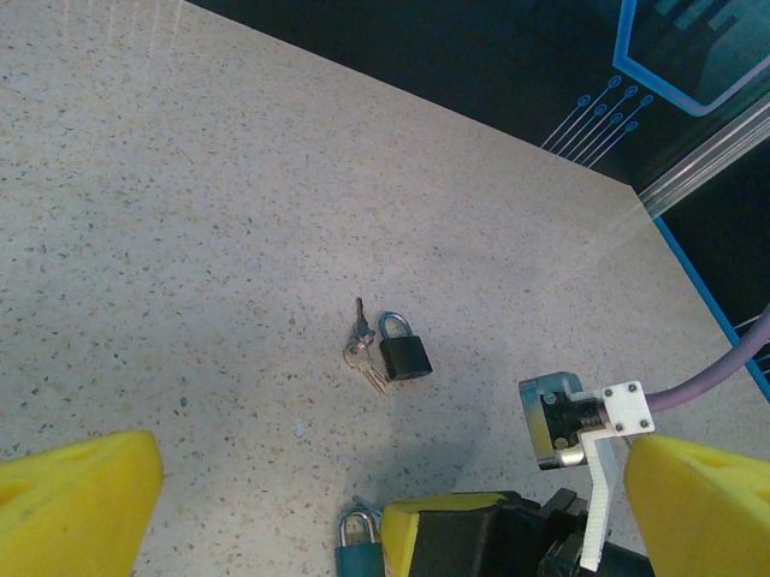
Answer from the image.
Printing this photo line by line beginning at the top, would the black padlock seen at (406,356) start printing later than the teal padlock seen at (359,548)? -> no
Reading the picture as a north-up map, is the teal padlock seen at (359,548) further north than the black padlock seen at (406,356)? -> no
